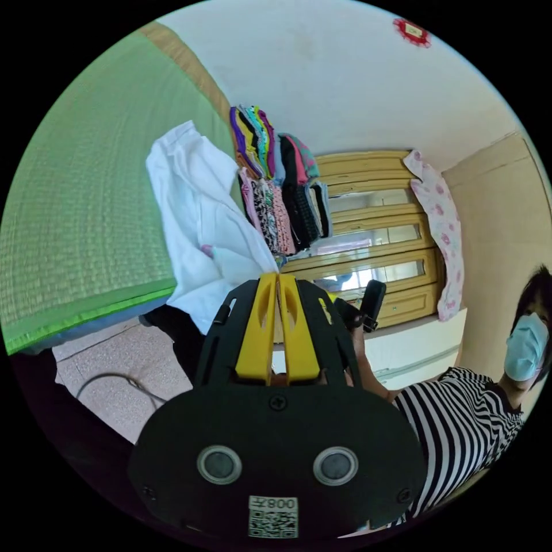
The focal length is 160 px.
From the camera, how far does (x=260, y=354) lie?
0.068 meters

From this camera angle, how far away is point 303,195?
3.056ft

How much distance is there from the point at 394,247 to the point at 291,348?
1.610m

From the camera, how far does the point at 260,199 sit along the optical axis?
2.018 feet

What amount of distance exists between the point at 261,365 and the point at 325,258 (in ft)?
4.580

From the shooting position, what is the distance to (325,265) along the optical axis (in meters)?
1.390

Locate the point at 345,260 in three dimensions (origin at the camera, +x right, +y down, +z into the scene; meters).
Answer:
(0.598, -0.170, 1.353)

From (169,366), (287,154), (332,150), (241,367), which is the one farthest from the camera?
(332,150)

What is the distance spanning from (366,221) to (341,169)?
52.2 centimetres

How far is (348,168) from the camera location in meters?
1.172

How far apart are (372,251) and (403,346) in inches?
42.86

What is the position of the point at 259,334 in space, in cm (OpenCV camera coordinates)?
(-0.9, 2.7, 7.7)

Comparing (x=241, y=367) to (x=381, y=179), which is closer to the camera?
(x=241, y=367)

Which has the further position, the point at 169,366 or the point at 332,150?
the point at 332,150

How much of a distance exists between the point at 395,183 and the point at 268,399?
176.6 centimetres

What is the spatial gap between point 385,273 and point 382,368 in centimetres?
107.4

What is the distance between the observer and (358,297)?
137.5cm

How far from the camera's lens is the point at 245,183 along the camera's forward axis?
594mm

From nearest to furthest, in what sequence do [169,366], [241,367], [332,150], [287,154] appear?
[241,367]
[169,366]
[287,154]
[332,150]

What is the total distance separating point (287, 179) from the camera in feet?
3.178

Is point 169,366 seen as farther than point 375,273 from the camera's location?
No

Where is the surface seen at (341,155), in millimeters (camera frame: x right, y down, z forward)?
(590, -1155, 1168)

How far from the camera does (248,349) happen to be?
0.070m
